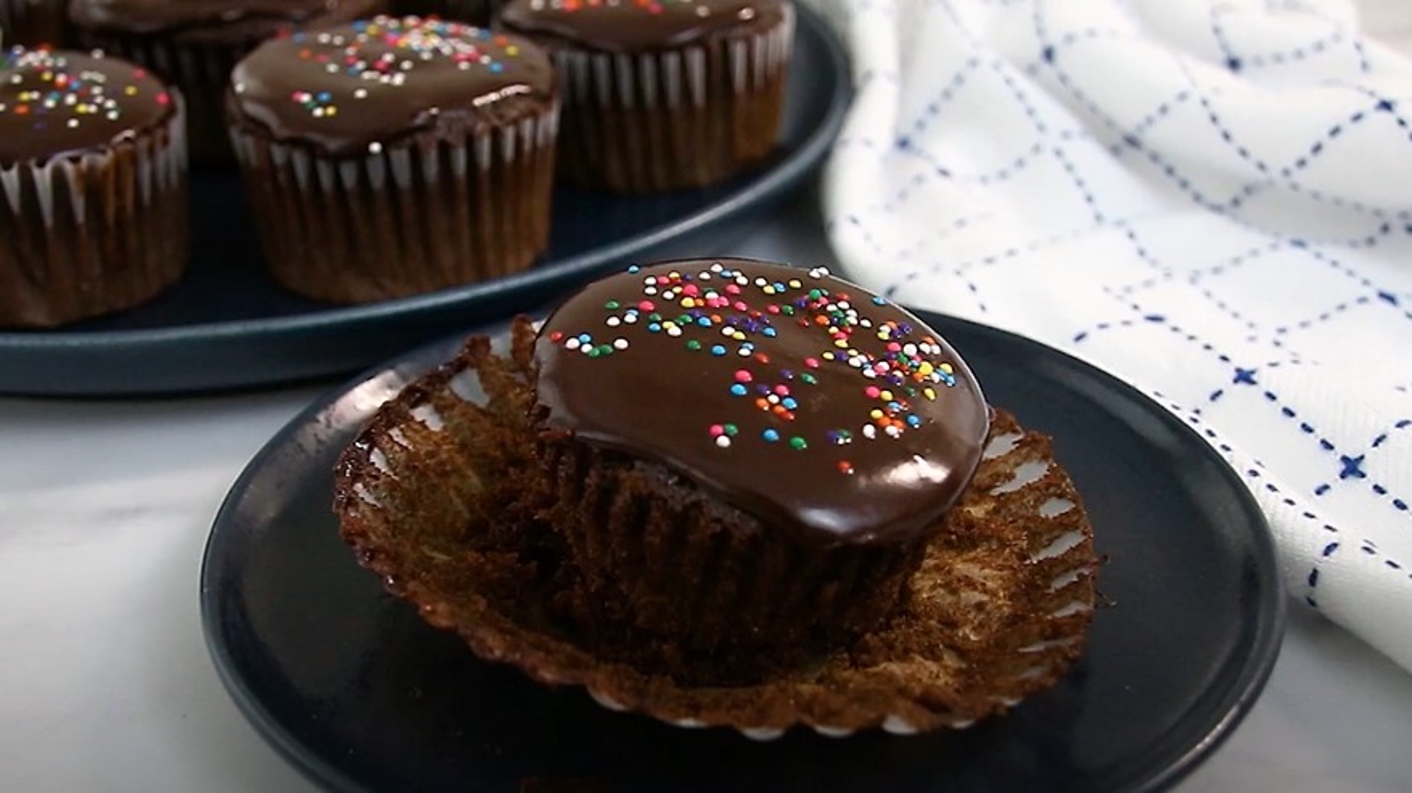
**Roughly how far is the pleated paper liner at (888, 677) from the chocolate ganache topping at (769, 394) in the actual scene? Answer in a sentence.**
The distance separating the pleated paper liner at (888, 677) and the chocolate ganache topping at (769, 394) is roughly 4.3 centimeters.

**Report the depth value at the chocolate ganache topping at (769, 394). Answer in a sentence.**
The chocolate ganache topping at (769, 394) lies at roughly 29.9 centimeters from the camera.

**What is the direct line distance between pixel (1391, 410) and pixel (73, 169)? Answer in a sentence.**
The actual distance between pixel (1391, 410) and pixel (73, 169) is close to 23.8 centimeters.

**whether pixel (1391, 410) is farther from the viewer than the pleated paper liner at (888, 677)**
Yes.

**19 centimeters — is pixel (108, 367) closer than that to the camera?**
No.

